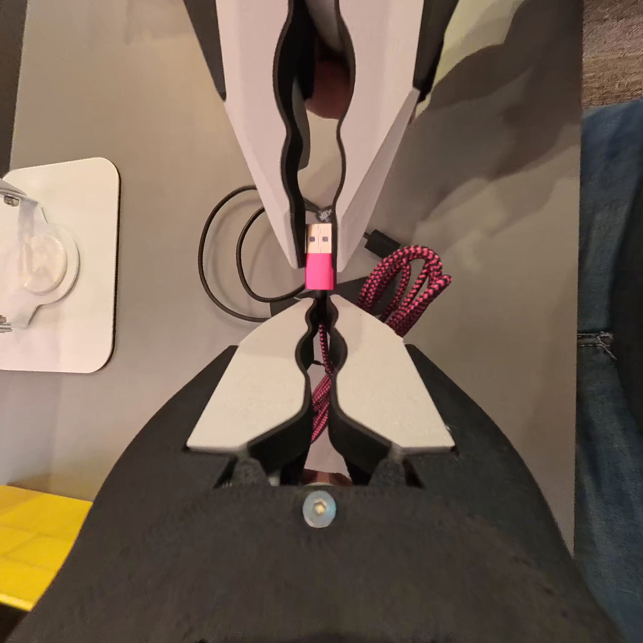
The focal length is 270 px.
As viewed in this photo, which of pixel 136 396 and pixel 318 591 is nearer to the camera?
pixel 318 591

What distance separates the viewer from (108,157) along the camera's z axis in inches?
11.33

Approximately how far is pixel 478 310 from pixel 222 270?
0.736 ft

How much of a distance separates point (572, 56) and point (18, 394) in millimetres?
601

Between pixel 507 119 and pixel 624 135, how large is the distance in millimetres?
114

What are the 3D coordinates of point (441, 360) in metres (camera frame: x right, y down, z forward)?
(0.096, 0.031, 0.214)

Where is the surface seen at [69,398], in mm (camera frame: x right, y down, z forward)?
(-264, 81, 283)

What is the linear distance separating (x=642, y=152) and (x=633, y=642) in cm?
36.0

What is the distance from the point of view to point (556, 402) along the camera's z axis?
197mm

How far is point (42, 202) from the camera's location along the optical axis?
29.8cm

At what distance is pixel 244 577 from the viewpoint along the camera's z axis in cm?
4.1

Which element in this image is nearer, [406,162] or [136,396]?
[406,162]

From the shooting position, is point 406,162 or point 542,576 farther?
point 406,162

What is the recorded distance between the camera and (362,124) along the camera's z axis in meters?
0.090

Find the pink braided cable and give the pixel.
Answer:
(403, 282)

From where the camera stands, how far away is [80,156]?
0.295m

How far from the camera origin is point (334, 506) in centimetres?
5.0

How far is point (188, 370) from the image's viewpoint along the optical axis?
0.258 m
